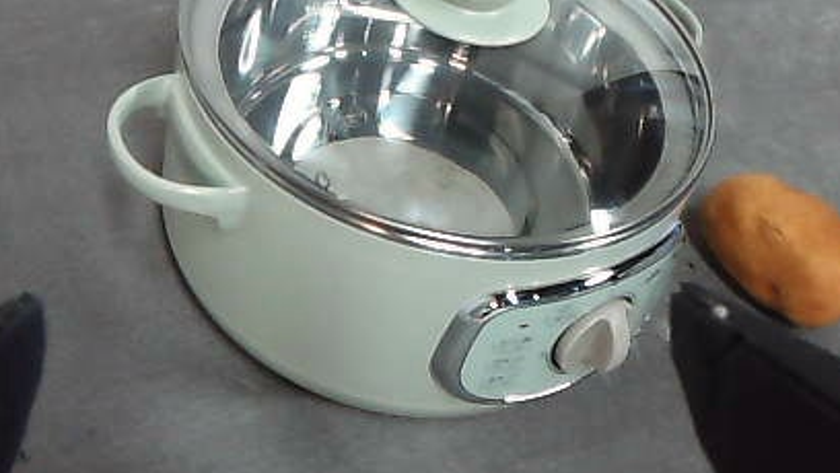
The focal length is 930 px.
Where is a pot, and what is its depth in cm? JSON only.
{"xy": [365, 276], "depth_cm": 34.5}
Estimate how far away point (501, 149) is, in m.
0.530
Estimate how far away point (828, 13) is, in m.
0.747
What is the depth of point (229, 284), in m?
0.395
